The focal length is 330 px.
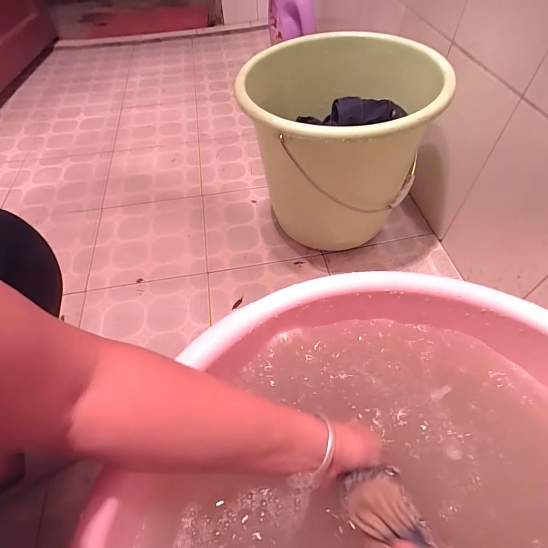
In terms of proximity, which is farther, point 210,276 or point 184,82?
point 184,82

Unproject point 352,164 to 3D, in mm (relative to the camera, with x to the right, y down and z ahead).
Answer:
(115, -159, 483)

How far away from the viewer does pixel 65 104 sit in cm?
108.6

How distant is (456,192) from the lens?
0.633 metres

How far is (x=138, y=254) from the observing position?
725 millimetres

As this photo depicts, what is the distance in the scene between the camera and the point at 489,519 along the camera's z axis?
32.3cm

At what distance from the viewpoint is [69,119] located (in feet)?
3.413

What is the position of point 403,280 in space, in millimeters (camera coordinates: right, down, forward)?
(154, 7, 395)

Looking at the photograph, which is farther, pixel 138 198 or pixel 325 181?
pixel 138 198

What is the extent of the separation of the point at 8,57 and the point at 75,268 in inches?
38.47

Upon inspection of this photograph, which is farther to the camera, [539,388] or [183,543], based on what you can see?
[539,388]

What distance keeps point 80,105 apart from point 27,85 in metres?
0.241

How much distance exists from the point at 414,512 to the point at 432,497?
0.129ft

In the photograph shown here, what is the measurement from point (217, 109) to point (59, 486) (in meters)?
1.040

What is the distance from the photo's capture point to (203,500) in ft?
1.050

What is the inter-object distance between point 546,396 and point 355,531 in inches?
10.14

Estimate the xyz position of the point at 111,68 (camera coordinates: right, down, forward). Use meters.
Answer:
(-0.607, -0.766, 1.236)

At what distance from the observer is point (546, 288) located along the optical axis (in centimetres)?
45.5

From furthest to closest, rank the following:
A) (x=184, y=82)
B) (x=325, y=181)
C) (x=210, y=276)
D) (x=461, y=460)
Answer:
(x=184, y=82) > (x=210, y=276) > (x=325, y=181) > (x=461, y=460)

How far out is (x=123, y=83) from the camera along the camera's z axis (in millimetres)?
1188

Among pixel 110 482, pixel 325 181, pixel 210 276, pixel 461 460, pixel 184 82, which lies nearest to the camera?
pixel 110 482

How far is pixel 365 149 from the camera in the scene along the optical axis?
1.474 feet

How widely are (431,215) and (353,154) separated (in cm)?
33.7
